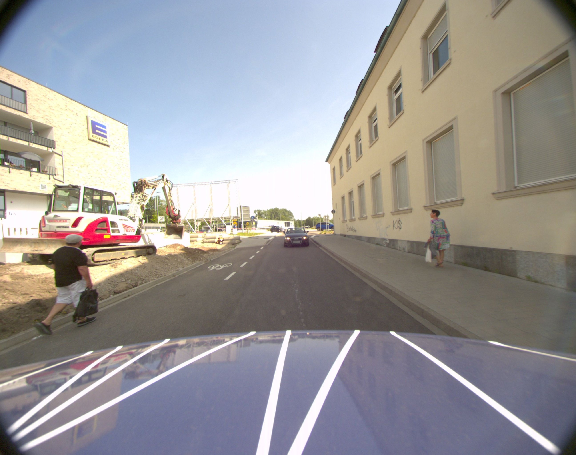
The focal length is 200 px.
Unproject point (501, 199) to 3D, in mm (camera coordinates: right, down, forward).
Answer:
(4683, -657, 4453)

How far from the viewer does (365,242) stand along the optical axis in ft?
43.1

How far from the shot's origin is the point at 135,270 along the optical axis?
266 inches

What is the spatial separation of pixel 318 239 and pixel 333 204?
5.79 meters

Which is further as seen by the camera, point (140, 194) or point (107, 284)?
point (140, 194)

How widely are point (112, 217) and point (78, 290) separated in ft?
17.2

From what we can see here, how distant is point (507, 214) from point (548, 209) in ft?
2.35

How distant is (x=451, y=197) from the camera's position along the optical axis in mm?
6202

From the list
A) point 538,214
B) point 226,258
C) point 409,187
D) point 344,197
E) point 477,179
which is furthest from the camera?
point 344,197

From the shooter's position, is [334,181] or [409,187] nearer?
[409,187]

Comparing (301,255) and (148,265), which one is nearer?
(148,265)

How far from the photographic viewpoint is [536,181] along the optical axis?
405 centimetres

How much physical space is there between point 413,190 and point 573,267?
4832 mm

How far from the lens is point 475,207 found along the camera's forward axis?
5.18m

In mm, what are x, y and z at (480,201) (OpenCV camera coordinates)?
(4755, -703, 5032)

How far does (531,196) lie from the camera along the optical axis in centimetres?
391

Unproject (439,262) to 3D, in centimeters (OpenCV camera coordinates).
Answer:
(392, 84, 527)

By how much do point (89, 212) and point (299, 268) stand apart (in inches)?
294

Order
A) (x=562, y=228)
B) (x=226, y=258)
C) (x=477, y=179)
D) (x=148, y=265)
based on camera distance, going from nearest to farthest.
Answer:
(x=562, y=228) < (x=477, y=179) < (x=148, y=265) < (x=226, y=258)

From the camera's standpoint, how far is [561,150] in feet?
11.9

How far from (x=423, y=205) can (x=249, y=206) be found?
120ft

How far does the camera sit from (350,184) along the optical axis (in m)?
15.7

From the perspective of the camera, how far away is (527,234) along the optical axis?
4.06m
